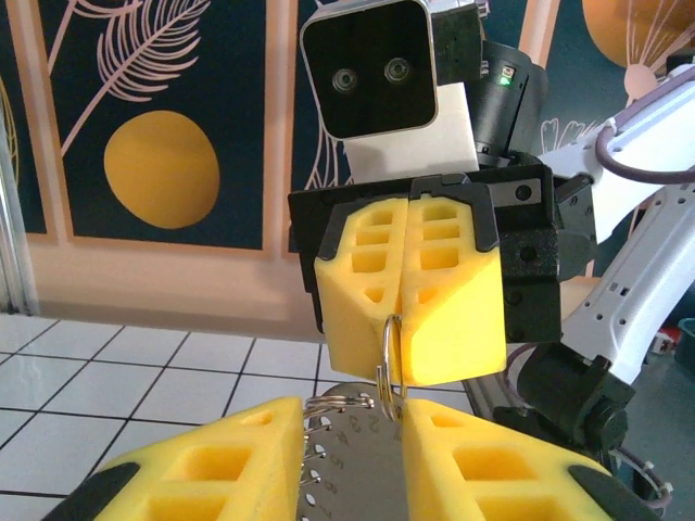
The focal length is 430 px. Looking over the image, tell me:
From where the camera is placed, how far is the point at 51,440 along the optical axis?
43.4 cm

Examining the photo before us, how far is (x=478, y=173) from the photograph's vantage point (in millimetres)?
167

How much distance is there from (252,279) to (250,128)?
241 mm

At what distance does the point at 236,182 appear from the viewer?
0.662 meters

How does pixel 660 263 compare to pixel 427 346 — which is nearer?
pixel 427 346

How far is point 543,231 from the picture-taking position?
159 millimetres

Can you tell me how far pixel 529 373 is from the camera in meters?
0.405

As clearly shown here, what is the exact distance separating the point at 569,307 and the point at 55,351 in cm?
78.0

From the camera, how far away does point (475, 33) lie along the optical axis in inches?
5.59

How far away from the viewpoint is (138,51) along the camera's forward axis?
598 millimetres

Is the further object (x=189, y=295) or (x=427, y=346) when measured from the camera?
(x=189, y=295)

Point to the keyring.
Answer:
(387, 353)

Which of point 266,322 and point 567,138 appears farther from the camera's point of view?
point 266,322

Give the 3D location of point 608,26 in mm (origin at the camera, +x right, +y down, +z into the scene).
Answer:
(359, -323, 581)

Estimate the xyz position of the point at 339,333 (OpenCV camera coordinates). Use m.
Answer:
(-0.002, 0.019, 0.115)

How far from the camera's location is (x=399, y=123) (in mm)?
158

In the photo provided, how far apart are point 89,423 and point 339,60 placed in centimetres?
48.1

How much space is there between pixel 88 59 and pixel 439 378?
707 mm
